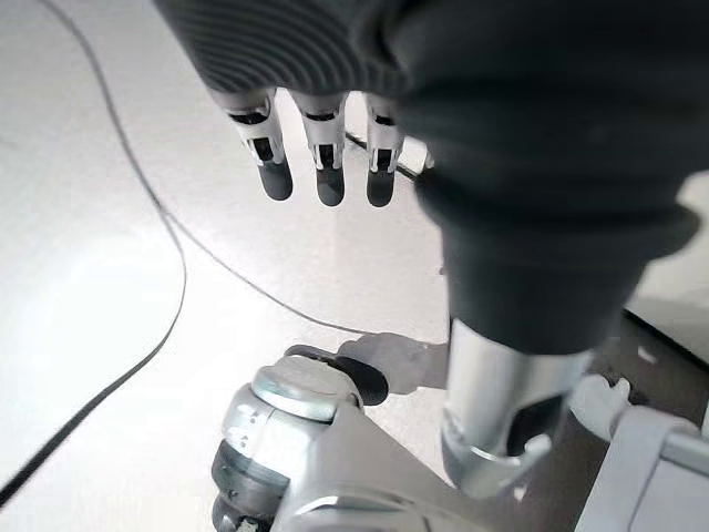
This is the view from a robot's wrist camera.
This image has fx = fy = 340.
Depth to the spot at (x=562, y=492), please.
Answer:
approximately 0.585 m
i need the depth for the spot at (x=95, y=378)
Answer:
approximately 0.582 m
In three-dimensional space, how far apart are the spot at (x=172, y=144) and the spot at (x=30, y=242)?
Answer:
approximately 0.302 m
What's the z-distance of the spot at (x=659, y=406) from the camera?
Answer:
approximately 0.626 m
